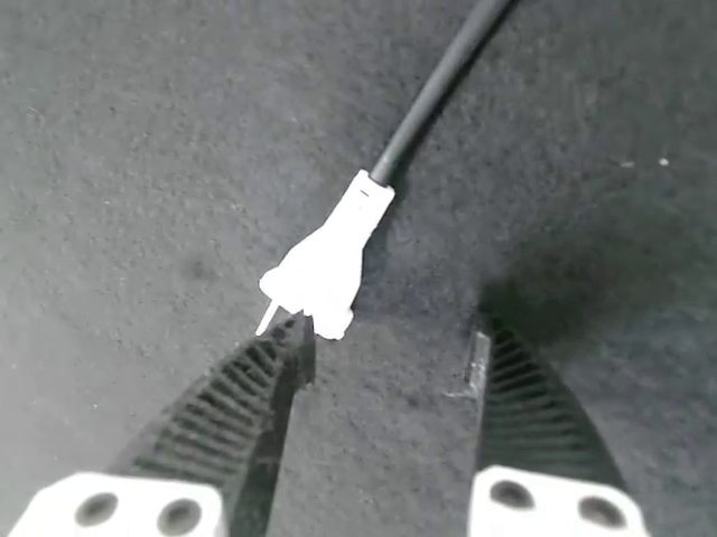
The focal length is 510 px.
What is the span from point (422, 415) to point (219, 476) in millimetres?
67

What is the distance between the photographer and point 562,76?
9.2 centimetres

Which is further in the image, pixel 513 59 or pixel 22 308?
pixel 22 308

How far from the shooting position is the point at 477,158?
0.343 feet

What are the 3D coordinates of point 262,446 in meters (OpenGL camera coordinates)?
(-0.016, -0.033, -0.091)

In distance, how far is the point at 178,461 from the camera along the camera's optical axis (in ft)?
0.275

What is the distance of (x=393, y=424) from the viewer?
14.1 cm

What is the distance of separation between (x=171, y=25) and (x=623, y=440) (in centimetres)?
14.5

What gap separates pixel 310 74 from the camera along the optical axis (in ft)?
0.381

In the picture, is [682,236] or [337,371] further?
[337,371]

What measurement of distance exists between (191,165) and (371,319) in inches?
2.62

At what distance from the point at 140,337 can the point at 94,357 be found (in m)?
0.035

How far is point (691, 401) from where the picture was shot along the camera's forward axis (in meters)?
0.101

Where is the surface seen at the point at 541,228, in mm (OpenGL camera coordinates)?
(38, 7, -103)

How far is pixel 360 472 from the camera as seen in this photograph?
15.4cm

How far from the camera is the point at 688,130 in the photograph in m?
0.086

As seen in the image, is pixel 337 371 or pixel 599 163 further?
pixel 337 371

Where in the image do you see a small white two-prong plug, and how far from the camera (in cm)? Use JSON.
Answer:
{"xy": [320, 274], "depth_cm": 12.9}
